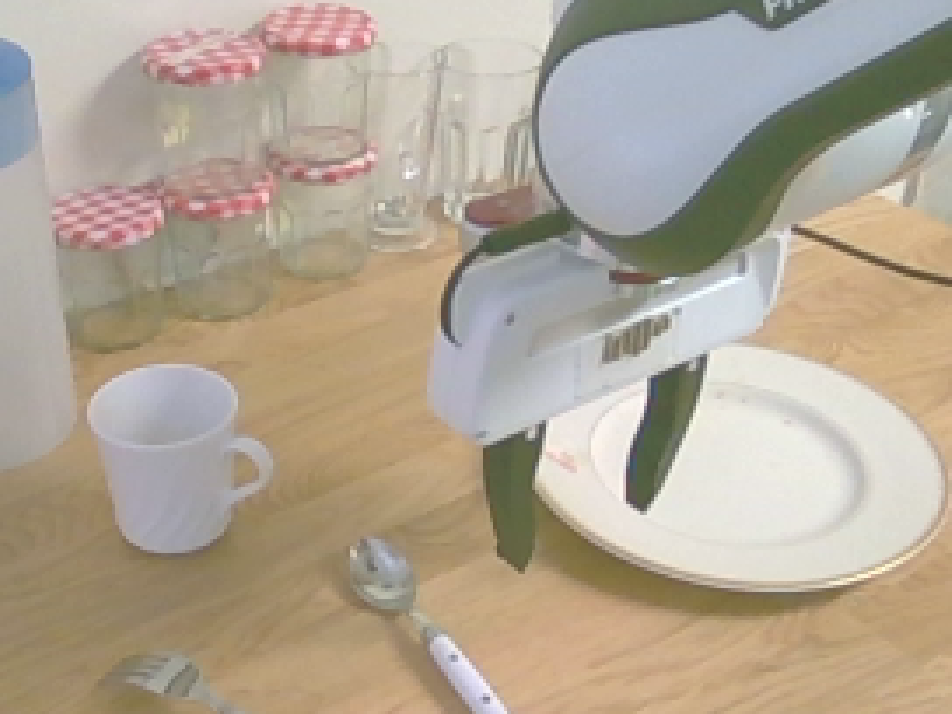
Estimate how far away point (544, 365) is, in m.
0.612
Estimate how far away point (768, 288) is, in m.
0.677
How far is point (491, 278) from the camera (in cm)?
58.3
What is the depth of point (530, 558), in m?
0.692
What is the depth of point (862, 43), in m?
0.384
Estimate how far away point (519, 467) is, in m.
0.650
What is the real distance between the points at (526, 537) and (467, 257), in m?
0.167
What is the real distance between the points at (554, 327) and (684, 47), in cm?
19.9
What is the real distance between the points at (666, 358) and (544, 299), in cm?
10.1
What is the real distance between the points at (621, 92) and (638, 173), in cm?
2.6
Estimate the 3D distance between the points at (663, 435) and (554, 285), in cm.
15.0
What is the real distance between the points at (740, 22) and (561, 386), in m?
0.239
